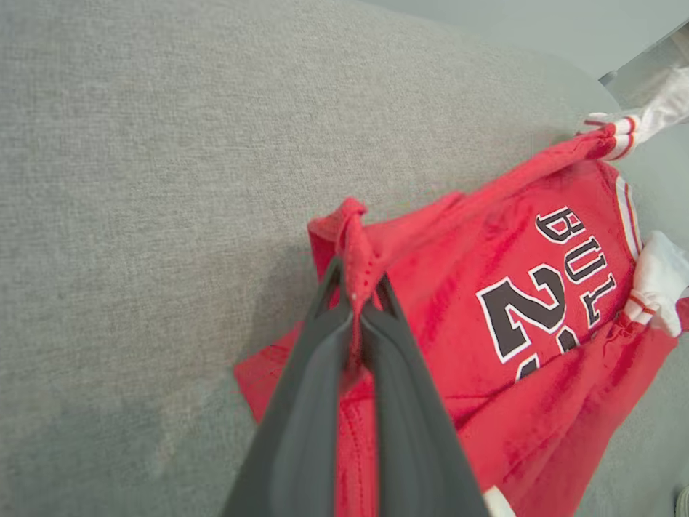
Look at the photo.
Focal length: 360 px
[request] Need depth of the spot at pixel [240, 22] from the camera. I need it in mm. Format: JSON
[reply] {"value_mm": 218}
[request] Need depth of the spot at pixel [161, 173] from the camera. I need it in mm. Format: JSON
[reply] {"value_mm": 158}
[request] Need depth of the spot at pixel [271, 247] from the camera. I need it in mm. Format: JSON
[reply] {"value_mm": 170}
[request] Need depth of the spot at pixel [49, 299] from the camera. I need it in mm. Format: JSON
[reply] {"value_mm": 125}
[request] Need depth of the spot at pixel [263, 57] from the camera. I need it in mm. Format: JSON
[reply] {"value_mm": 213}
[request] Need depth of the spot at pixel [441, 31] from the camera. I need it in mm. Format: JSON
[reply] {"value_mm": 344}
